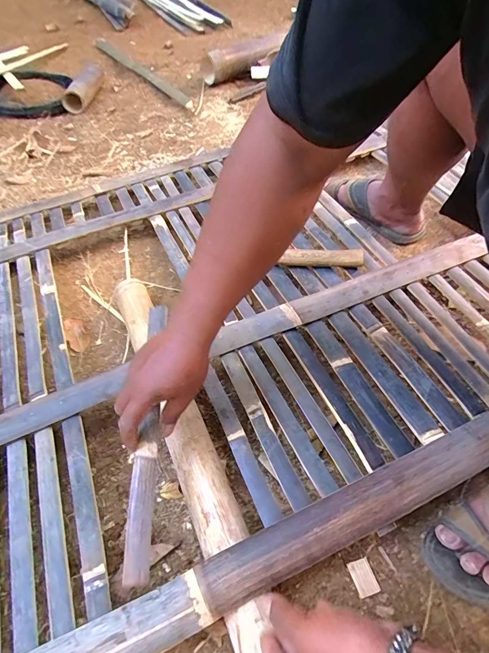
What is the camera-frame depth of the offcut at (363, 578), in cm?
42.5
